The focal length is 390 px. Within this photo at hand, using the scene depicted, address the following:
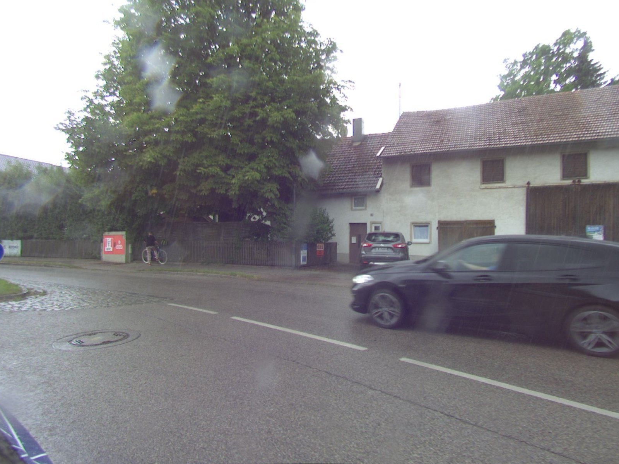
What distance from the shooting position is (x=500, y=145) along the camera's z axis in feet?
53.2

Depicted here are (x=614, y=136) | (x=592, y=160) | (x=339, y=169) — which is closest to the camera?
(x=614, y=136)

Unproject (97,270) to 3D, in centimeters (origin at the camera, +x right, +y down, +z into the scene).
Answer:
(-920, 164, 1688)

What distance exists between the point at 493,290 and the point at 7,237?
1142 inches

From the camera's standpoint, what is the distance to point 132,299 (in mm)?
9206

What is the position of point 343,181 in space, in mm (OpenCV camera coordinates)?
(1763, -2539, 19998)

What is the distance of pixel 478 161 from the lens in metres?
17.2

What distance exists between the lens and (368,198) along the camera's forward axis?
19334 mm

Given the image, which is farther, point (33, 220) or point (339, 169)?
point (33, 220)

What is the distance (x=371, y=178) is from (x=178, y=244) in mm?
10060

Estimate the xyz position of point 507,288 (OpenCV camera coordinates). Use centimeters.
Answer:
(262, 72, 508)

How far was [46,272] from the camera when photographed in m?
16.6

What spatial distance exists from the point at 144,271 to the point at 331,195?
9.65 metres

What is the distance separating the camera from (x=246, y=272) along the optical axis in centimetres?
1508

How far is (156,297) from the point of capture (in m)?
9.53

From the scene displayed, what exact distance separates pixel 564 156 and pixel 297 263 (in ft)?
39.1

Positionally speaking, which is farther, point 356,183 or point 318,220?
point 356,183

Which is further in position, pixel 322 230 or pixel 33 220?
pixel 33 220

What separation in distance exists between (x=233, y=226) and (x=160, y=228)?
181 inches

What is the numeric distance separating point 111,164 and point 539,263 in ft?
51.0

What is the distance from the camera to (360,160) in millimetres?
21961

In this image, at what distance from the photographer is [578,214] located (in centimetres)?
1556

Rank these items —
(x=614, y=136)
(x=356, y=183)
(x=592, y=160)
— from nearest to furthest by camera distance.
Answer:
(x=614, y=136)
(x=592, y=160)
(x=356, y=183)
